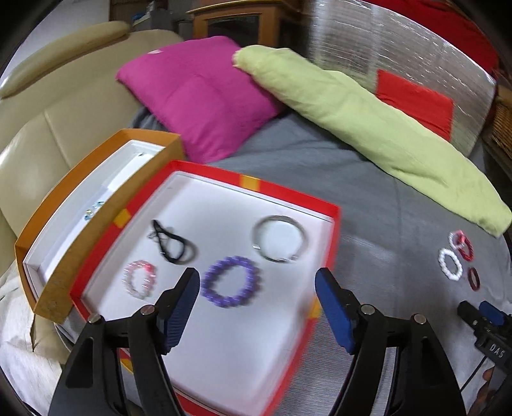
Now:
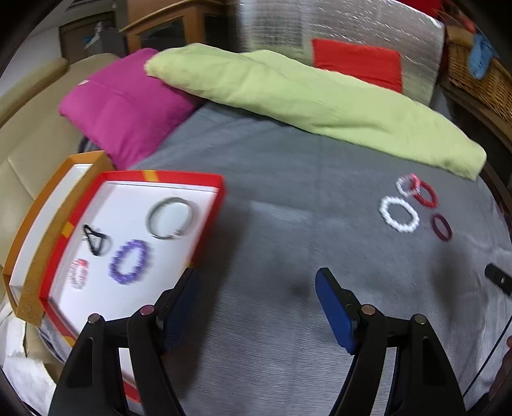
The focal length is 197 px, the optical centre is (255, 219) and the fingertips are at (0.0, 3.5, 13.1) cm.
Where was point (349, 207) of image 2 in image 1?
[420, 253]
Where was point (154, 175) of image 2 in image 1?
[254, 184]
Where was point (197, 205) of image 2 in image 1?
[309, 231]
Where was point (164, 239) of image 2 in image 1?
[275, 261]
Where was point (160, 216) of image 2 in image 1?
[265, 233]
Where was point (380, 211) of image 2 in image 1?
[439, 260]
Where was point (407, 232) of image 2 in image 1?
[454, 280]
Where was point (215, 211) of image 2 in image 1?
[334, 243]
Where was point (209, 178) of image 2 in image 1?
[323, 205]
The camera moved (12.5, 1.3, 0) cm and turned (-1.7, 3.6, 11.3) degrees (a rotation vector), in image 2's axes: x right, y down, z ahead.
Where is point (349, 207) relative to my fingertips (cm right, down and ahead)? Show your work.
In image 1: (420, 253)
Lens distortion: too large to triangulate
Depth ~ 24.3 cm
Right of the camera ~ 12.7 cm
Down from the camera ~ -1.7 cm
Offset = (right, down, depth) - fingertips = (12.7, -1.7, 24.3) - (0.0, 3.5, 13.1) = (12.7, -5.2, 11.2) cm
Would closing now pinch that exact spot? no
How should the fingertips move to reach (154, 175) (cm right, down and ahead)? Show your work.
In image 1: (254, 184)
Lens distortion: too large to triangulate
Depth ~ 26.1 cm
Right of the camera ~ -15.0 cm
Down from the camera ~ -6.5 cm
Offset = (right, down, depth) - fingertips = (-15.0, -6.5, 26.1) - (0.0, 3.5, 13.1) = (-15.0, -10.0, 13.0) cm
Would closing now pinch that exact spot? no
